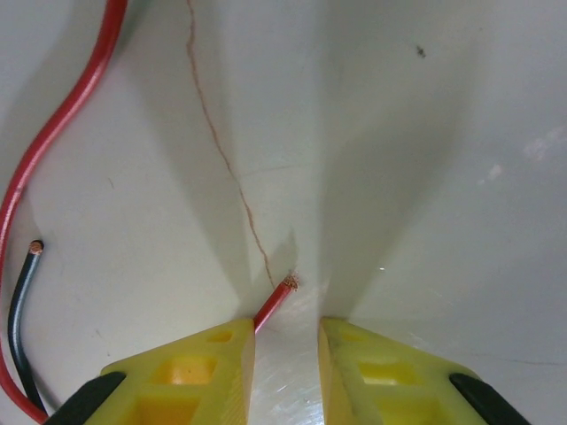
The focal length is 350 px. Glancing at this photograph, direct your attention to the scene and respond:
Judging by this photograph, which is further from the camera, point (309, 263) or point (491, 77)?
point (309, 263)

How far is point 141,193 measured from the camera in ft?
0.273

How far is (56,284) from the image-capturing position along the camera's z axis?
0.333ft

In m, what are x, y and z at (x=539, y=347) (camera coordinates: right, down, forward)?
(0.063, 0.033, 0.083)

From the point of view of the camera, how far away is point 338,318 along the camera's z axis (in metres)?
0.089

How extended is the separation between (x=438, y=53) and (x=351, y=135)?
0.81 inches

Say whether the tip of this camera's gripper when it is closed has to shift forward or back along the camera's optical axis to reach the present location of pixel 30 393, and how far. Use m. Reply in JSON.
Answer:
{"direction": "forward", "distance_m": 0.029}

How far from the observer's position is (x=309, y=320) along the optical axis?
9.1cm

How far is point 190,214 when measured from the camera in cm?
8.3

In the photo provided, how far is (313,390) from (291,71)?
8.8 centimetres

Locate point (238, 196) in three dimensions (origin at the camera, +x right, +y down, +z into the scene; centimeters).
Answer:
(-1.0, -0.4, 7.9)

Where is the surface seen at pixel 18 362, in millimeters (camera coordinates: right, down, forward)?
(-90, 51, 117)

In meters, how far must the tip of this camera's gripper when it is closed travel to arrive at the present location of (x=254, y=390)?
0.027

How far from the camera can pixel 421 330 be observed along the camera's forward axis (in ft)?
0.286

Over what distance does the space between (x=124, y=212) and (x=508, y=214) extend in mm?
87

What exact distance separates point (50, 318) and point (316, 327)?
0.276 ft

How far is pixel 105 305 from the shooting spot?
10.2 cm

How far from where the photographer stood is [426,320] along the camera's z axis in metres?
0.086

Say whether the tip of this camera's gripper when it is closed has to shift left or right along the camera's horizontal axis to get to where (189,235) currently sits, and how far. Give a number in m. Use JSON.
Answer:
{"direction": "left", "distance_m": 0.024}

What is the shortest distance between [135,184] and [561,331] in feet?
0.347

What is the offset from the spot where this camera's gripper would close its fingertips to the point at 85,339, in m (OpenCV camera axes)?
(-0.064, 0.007, 0.016)

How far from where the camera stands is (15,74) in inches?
2.96

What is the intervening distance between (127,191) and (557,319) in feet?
0.345
